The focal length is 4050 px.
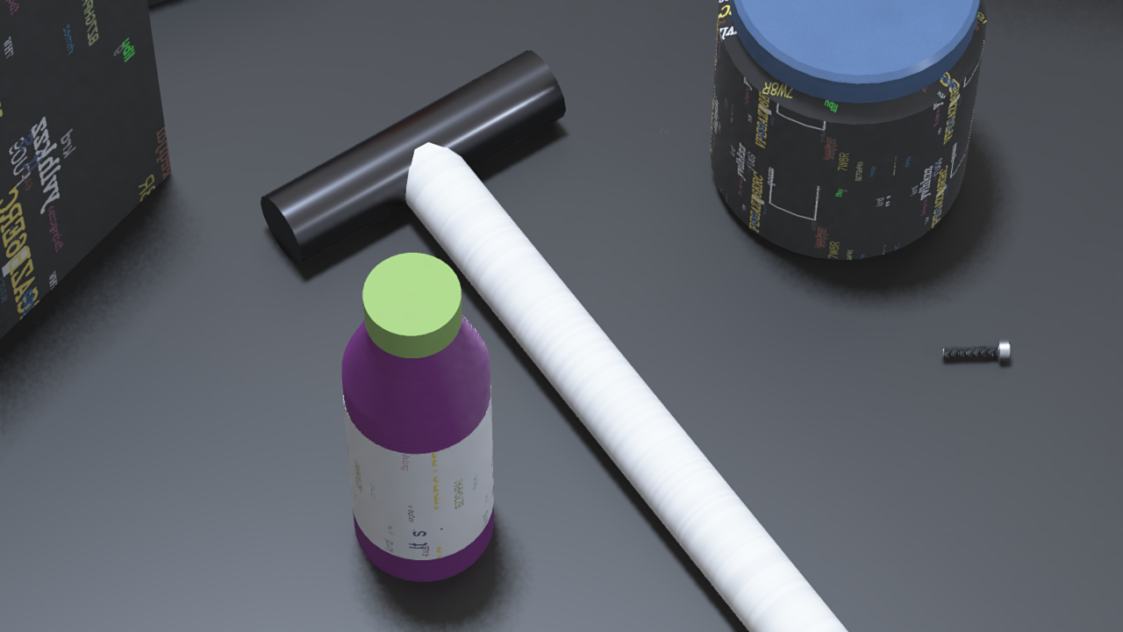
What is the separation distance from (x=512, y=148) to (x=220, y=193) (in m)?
0.104

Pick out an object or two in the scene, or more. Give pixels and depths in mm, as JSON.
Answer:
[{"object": "bottle", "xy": [418, 423], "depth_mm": 1255}, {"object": "bolt", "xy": [981, 351], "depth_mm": 1382}]

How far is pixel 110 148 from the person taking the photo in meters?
1.378

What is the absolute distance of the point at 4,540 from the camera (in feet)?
4.422

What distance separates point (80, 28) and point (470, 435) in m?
0.187

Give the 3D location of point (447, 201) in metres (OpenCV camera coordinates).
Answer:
(-0.039, -0.039, 1.391)

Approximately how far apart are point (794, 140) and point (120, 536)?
26.0 centimetres

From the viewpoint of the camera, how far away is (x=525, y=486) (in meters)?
1.359

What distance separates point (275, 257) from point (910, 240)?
0.220 meters

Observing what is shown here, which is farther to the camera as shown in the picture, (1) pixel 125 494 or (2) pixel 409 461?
(1) pixel 125 494

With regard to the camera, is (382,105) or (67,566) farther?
(382,105)

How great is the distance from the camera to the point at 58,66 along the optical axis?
1.316 meters

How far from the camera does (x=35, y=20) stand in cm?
128.7

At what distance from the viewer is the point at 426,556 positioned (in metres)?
1.325

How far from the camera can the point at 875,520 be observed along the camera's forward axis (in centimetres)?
135.2

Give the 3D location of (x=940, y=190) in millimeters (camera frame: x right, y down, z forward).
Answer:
(130, -43, 1389)

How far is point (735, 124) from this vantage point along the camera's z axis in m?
1.370
